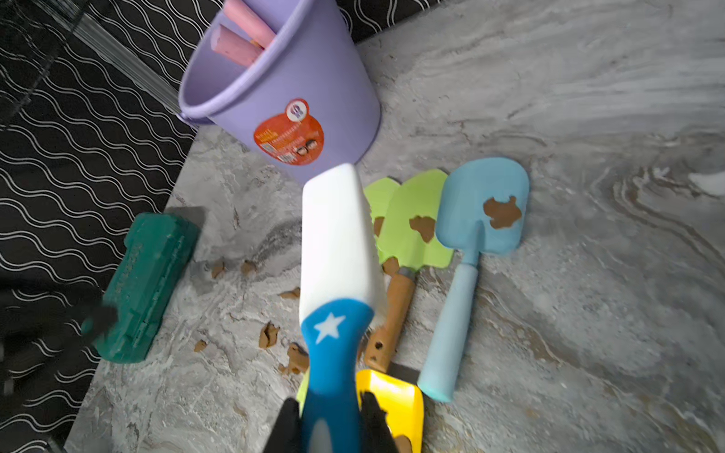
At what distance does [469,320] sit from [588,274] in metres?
0.089

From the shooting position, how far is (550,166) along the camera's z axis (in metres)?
0.292

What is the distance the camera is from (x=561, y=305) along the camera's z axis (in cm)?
24.3

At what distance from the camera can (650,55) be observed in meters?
0.292

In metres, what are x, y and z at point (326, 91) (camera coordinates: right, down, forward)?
(-0.039, -0.131, 0.323)

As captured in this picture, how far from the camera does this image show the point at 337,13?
1.065 ft

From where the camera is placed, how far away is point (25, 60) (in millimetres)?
520

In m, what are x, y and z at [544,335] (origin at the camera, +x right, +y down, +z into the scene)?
(0.132, 0.076, 0.240)

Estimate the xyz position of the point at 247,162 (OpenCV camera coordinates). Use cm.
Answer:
(-21.7, -11.2, 56.0)

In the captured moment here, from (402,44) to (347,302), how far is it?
453 millimetres

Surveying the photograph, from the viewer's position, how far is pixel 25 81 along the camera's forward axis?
0.518 meters

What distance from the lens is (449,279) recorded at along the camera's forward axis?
292mm

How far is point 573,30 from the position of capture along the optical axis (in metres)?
0.340

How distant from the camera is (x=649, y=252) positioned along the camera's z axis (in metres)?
0.234

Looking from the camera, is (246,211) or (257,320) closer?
(257,320)

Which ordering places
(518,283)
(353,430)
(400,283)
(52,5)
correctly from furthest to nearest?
1. (52,5)
2. (400,283)
3. (518,283)
4. (353,430)

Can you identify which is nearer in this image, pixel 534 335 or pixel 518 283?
pixel 534 335

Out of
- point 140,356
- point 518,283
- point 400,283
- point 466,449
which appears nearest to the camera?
point 466,449

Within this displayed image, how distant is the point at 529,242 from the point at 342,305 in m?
0.216

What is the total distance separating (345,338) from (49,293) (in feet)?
0.800

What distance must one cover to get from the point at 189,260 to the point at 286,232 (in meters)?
0.231

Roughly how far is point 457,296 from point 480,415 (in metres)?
0.083

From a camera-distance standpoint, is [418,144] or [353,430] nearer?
[353,430]
